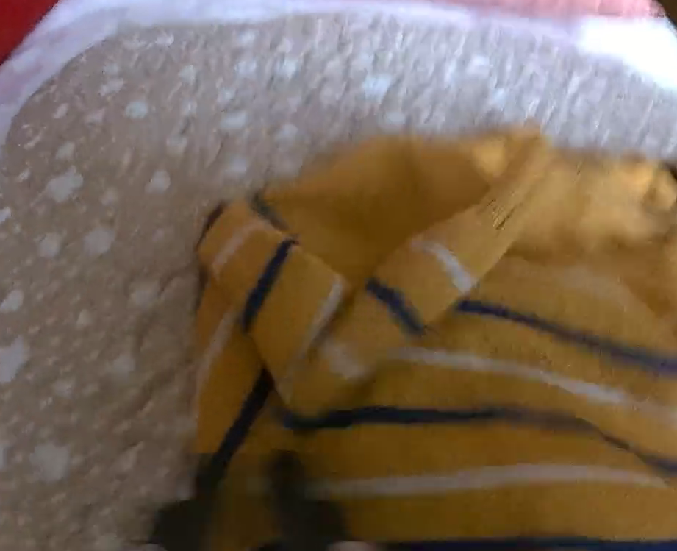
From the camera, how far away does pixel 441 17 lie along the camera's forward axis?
1.134 feet

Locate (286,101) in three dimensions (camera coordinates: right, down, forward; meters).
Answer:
(-0.026, -0.101, 0.246)

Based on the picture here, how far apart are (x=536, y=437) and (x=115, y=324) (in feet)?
0.49

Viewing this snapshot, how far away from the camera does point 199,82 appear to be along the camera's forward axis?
25.0 cm

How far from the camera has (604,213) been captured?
0.20m

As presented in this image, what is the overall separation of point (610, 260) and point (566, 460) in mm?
111

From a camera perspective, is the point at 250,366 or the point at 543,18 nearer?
the point at 250,366

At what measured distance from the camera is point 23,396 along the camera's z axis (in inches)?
5.24

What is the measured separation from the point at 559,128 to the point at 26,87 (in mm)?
372

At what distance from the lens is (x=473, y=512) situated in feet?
0.32

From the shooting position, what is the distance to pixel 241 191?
0.662ft

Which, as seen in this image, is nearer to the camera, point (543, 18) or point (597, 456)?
point (597, 456)

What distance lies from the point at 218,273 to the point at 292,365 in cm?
4.5

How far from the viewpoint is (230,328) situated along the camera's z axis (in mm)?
140

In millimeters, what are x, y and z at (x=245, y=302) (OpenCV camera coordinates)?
(-29, 8, 137)

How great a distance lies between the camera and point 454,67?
29.3cm

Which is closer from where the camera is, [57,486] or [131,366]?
[57,486]

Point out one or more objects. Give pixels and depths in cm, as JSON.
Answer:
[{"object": "beige quilted bedspread", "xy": [70, 295], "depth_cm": 16.0}, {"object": "sweater", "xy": [504, 413], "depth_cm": 11.2}]
